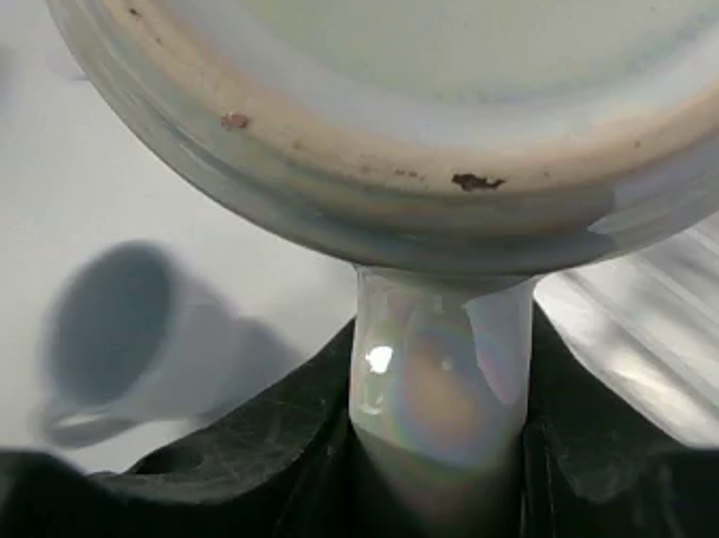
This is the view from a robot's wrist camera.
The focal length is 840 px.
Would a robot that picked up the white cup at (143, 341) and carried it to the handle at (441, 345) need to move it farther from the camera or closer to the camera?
closer

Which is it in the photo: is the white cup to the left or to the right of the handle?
left

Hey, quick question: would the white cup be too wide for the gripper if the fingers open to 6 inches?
No.

